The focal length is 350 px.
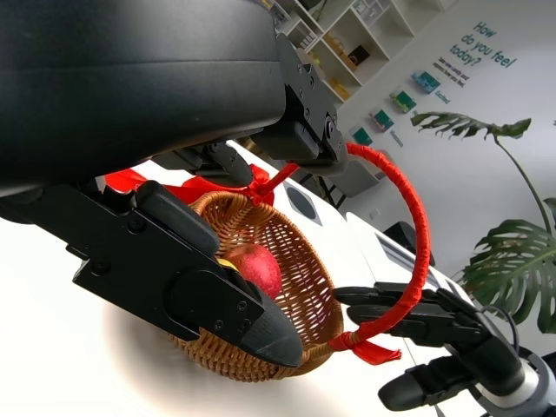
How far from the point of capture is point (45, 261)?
0.257m

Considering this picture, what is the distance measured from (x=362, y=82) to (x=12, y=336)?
4.213 meters

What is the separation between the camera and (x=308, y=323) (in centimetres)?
34.8

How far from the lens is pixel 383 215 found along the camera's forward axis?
10.543 ft

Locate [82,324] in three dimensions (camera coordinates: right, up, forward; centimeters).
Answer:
(-14.5, -8.4, 24.7)

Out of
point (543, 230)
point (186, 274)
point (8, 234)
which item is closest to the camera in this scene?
point (186, 274)

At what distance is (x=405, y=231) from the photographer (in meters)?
2.448

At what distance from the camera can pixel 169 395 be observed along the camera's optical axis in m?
0.258

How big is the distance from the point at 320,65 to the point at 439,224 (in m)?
2.309

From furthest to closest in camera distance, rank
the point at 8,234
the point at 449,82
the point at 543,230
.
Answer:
the point at 449,82, the point at 543,230, the point at 8,234

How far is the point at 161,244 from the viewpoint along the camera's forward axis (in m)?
0.088

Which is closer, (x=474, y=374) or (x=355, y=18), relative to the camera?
(x=474, y=374)

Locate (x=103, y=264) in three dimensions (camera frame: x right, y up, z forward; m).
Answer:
(-0.043, -0.014, 0.083)

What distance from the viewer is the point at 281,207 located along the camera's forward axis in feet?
2.029

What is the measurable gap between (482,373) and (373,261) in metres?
0.503

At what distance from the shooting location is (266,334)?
107 millimetres

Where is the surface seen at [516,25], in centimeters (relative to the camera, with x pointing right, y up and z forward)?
(200.6, 157.3, 292.7)

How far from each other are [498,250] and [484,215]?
1288mm

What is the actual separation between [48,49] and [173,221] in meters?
0.048

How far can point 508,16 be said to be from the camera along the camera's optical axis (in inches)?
118.36

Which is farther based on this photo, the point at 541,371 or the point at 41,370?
the point at 541,371

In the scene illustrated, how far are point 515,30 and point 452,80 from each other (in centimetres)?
59.0

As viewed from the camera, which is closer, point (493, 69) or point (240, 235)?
point (240, 235)
